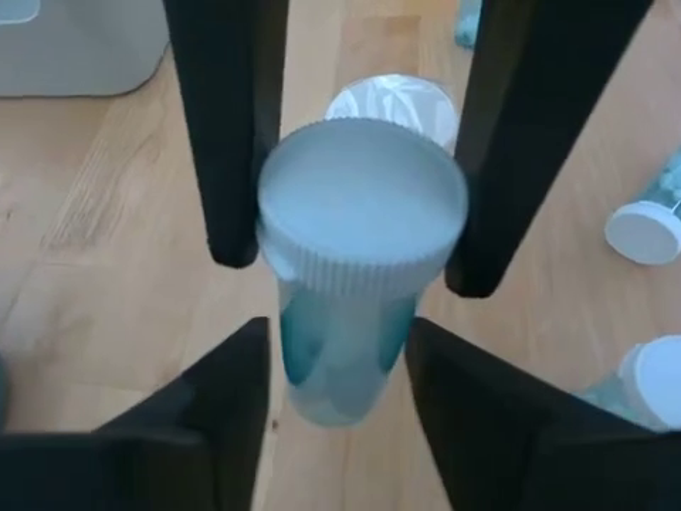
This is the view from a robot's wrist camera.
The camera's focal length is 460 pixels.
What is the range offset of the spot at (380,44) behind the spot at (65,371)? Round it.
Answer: By about 9 centimeters.
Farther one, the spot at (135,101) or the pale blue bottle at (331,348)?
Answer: The spot at (135,101) is farther.
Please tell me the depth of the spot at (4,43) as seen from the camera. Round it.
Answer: Approximately 26 centimeters.
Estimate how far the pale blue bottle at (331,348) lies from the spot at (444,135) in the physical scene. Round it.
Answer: Just about 11 centimeters.
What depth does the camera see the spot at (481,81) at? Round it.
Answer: Looks like 6 centimeters.
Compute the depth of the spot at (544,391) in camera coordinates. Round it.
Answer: Around 7 centimeters.
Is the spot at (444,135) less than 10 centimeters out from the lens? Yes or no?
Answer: No.
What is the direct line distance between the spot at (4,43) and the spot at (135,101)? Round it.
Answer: It's about 8 centimeters.
